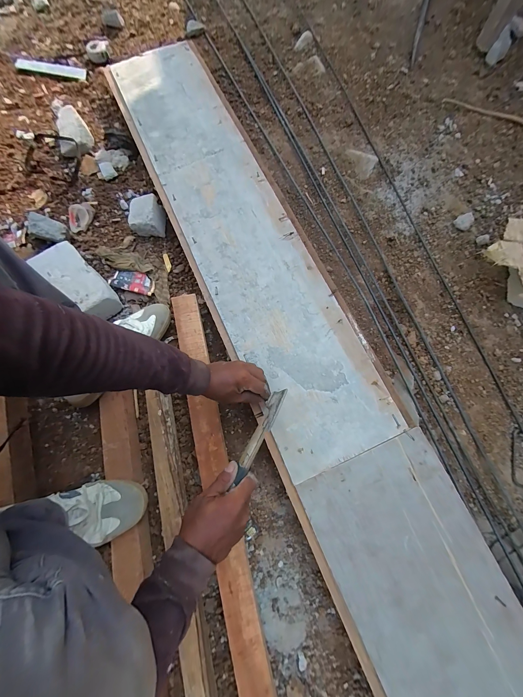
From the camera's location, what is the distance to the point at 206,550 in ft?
1.07

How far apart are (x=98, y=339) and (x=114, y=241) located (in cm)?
56.3

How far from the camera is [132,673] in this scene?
0.17 meters

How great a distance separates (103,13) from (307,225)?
3.851 ft

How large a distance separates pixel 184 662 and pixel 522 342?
0.96 meters

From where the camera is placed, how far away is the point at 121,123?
84.2 centimetres

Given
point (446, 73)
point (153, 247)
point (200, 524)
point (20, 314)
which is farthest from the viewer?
point (446, 73)

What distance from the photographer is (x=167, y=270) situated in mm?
696

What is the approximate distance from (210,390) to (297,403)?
7.03 inches

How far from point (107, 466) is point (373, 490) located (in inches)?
20.64

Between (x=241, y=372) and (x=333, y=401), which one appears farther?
(x=333, y=401)

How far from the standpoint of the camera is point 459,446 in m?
0.58

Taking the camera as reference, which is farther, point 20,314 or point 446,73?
point 446,73

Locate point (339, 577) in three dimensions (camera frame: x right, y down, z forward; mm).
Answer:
(132, 388, 433)

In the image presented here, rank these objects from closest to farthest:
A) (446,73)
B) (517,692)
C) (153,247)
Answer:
(517,692), (153,247), (446,73)

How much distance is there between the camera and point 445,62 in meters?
0.82

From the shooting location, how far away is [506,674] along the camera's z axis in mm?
399

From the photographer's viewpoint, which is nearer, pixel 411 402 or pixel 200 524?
pixel 200 524

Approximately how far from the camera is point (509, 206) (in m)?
0.73

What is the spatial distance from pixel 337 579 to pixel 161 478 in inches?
14.06

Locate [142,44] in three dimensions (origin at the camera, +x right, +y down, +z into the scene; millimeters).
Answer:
(-424, -1076, 905)

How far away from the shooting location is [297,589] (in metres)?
0.50

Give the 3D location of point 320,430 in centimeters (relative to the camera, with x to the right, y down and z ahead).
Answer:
(11.5, 15.9, 49.2)
